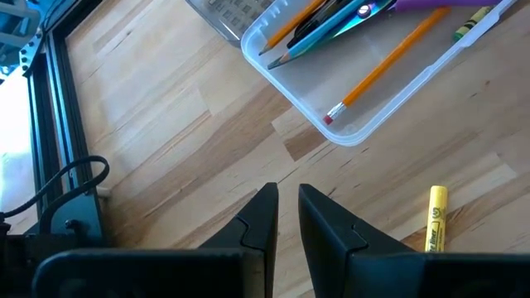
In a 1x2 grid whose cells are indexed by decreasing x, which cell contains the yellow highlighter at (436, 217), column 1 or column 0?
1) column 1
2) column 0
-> 2
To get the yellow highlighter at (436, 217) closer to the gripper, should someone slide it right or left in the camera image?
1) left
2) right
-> 1
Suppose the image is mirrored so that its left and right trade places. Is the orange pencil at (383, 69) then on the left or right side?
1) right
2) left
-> 2
